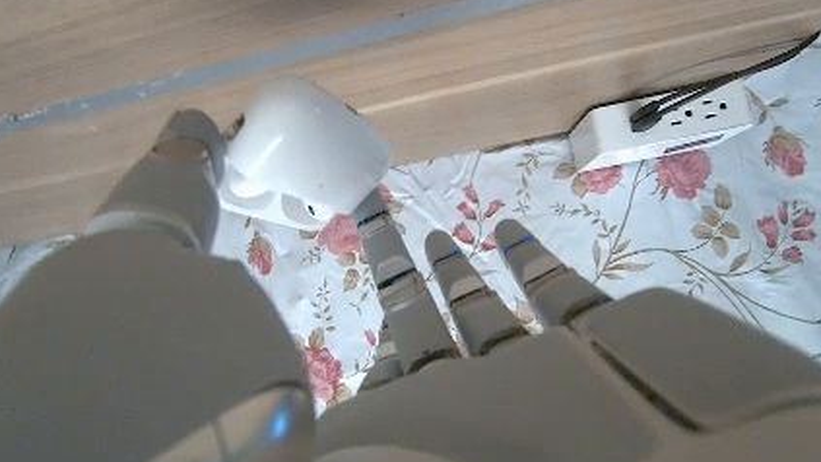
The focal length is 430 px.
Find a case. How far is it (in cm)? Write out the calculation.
Pixel: (301, 156)
Edges: (239, 130), (367, 195)
Apparent span = sqrt((367 - 239)**2 + (195 - 130)**2) = 144 px
Actual span ~ 4.5 cm
Distance = focal length * actual span / apparent span = 430 * 4.5 / 144 = 13.4 cm
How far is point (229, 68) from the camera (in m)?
0.255
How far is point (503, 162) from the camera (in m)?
0.494
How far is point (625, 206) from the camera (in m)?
0.470
